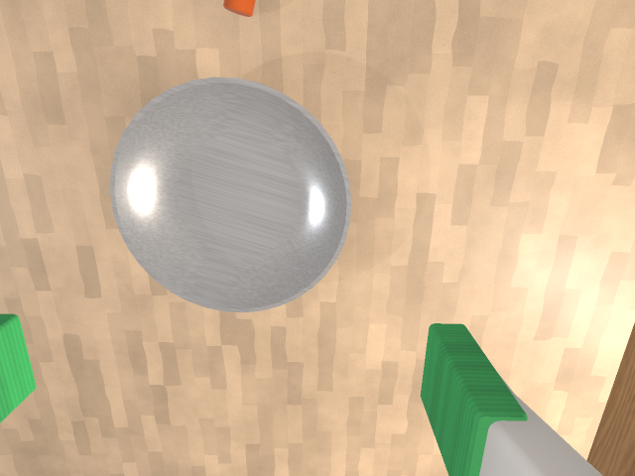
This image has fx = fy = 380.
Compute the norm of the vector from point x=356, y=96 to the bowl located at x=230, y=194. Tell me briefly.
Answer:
108 mm
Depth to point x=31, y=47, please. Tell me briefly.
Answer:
Somewhere near 241 mm.
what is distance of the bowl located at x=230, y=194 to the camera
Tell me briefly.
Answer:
Around 267 mm.
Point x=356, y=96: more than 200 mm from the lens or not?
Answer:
yep
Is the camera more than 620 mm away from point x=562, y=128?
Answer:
nope
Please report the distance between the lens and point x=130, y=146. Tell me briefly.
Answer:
The camera is 236 mm from point x=130, y=146.
